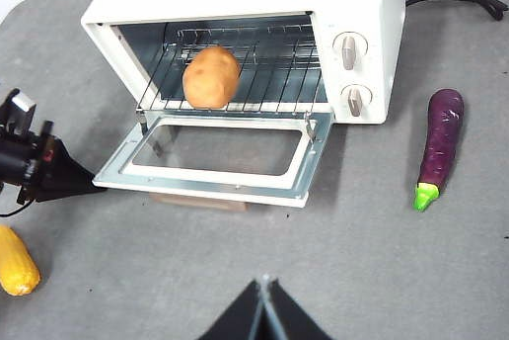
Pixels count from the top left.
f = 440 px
Question: If the photo were a map with north at the top, would the yellow corn cob be south of the purple eggplant?
Answer: Yes.

Question: Passing an item from the spot of the purple eggplant to the spot of the yellow corn cob, which image direction does it move: left or right?
Answer: Left.

Question: Once the picture is rotated 180 degrees, which would have the smaller top-origin y pixel value, the purple eggplant or the orange-brown potato?
Answer: The purple eggplant.

Question: From the camera's view, would pushing the purple eggplant on its right side make it slide toward the yellow corn cob?
Answer: Yes.

